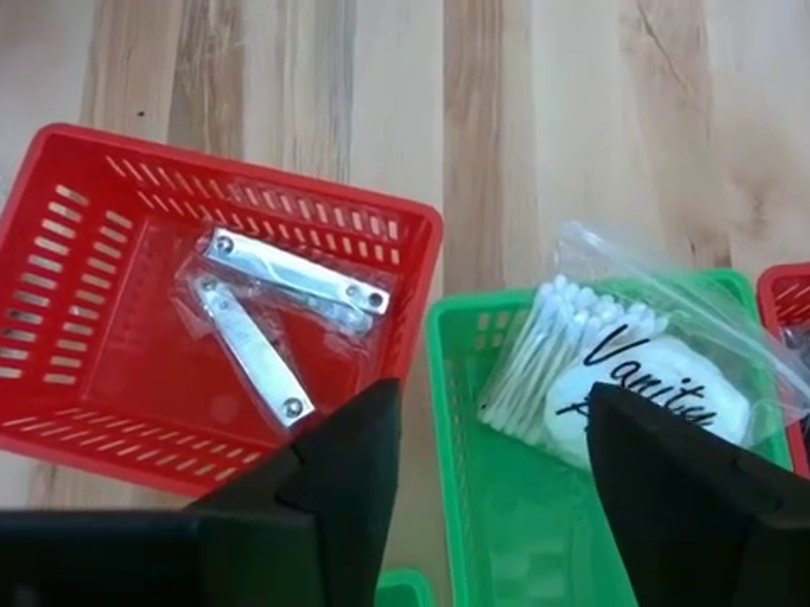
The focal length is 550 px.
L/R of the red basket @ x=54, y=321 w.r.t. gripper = left
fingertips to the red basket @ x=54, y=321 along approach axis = 10.3cm
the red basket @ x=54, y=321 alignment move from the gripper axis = left: 16.4cm / down: 2.5cm
